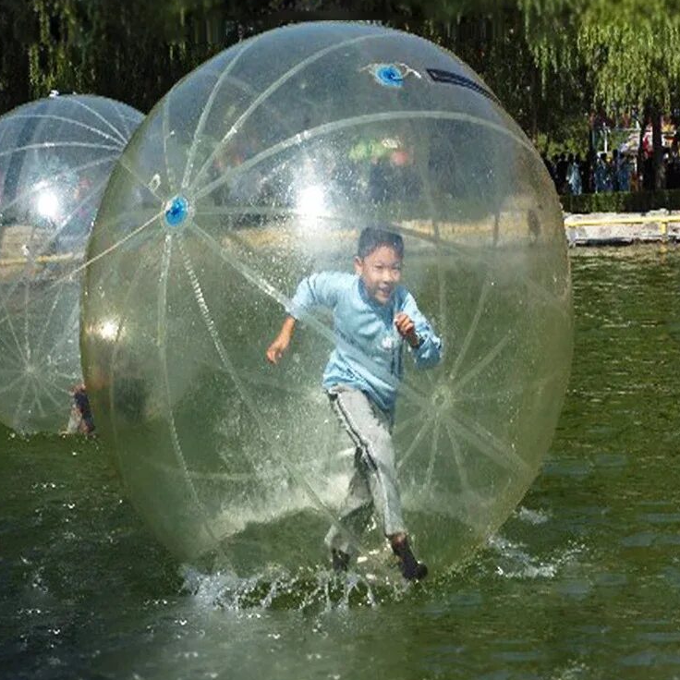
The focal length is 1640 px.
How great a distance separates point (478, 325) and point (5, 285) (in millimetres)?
4869

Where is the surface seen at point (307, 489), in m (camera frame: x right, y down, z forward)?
(-0.12, 0.56, 6.14)

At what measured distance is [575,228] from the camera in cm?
2619

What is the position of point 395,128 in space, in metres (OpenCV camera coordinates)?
(0.21, -0.80, 6.22)

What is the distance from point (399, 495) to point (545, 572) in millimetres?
1146

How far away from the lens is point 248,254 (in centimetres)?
608

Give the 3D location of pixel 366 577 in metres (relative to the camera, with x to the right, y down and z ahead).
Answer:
(0.10, 0.92, 6.36)

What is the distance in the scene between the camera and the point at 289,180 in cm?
616

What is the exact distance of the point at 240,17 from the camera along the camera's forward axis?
25390 mm

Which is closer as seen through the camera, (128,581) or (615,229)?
(128,581)

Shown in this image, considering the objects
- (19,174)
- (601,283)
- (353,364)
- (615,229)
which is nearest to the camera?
(353,364)

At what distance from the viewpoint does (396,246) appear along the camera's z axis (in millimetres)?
6058

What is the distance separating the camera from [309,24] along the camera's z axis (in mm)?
6845

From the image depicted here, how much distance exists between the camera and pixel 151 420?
6.31 meters

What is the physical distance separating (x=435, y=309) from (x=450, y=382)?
28 centimetres

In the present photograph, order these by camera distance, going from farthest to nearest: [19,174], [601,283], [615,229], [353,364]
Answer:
[615,229] > [601,283] > [19,174] > [353,364]

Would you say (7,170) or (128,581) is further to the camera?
(7,170)

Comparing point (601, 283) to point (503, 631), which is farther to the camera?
point (601, 283)

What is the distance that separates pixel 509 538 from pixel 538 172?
1.82m

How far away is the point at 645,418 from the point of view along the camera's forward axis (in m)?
10.4

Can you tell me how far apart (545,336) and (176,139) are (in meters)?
1.65

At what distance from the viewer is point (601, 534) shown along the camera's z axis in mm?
7682

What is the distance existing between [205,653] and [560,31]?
82.2ft
